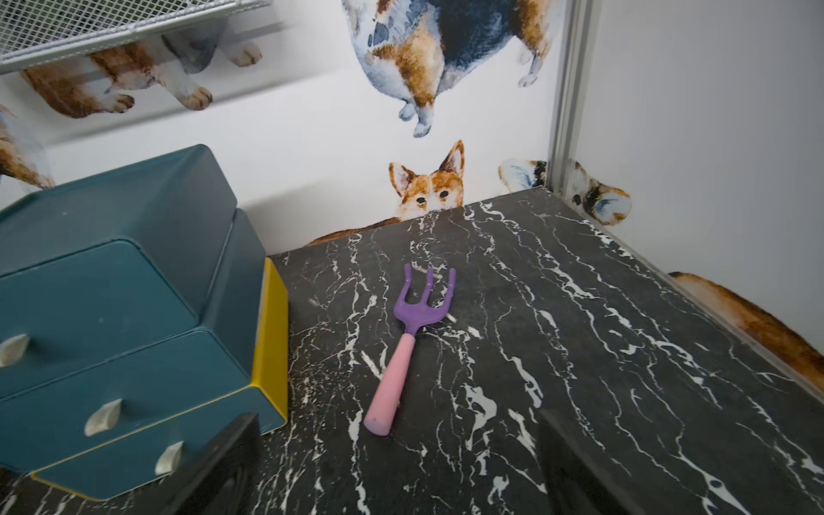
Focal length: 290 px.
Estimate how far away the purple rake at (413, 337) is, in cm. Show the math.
Actual size ≈ 20.9 cm
Edges: (389, 431), (432, 269)
Apparent size = √((432 − 389)² + (431 − 269)²) = 168 px
Distance from the camera = focal length × actual size / apparent size = 290 × 20.9 / 168 = 36.1 cm
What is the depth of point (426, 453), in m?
0.260
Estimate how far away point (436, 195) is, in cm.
59.2
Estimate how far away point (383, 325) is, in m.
0.377
